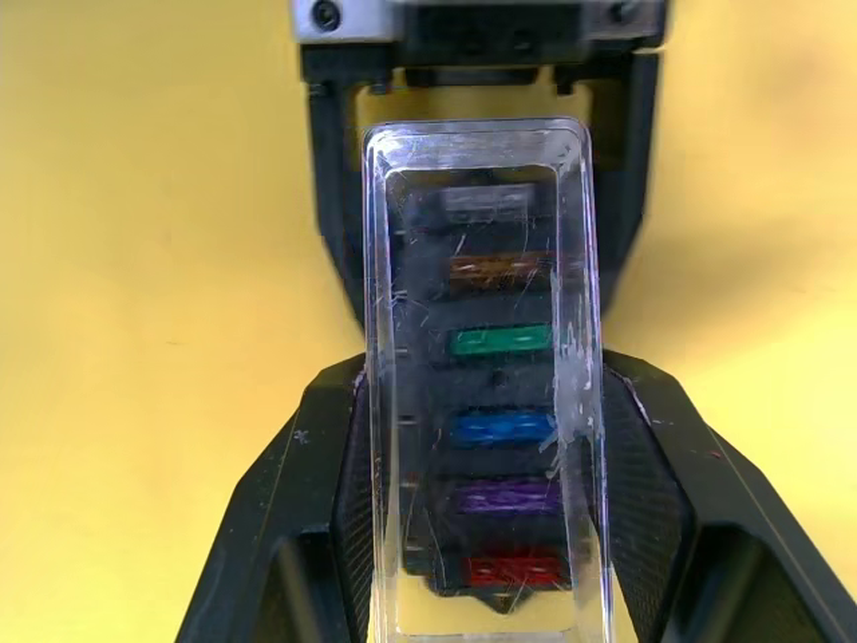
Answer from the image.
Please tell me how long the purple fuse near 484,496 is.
1.8 centimeters
